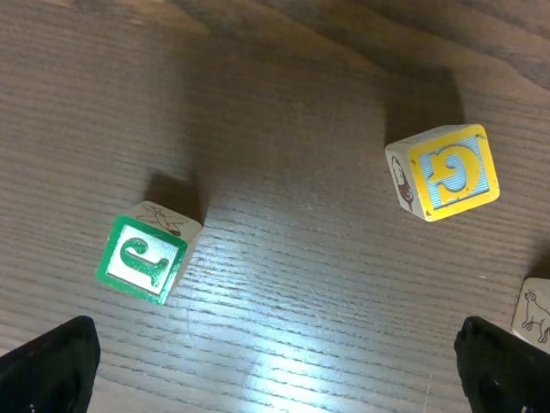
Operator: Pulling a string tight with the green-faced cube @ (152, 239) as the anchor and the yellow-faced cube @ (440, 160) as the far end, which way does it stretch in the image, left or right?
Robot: right
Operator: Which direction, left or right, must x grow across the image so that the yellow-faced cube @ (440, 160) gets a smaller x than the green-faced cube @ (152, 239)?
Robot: left
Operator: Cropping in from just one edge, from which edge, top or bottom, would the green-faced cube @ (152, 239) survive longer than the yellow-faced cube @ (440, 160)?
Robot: top
